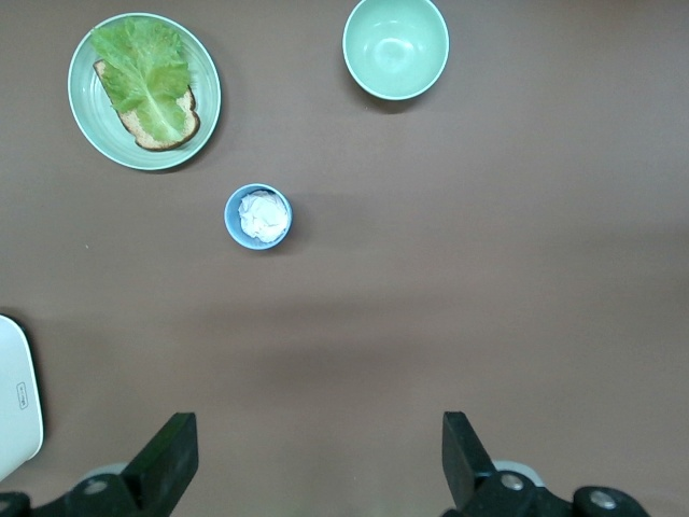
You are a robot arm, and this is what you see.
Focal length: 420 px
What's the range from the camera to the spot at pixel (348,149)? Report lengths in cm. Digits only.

59.1

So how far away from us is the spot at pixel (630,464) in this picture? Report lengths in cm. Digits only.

67.6

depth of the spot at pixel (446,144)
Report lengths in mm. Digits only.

594

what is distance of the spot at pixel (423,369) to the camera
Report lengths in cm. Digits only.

64.1

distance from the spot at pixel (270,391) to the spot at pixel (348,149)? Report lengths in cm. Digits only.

38.0

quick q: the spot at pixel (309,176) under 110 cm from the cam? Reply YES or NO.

YES

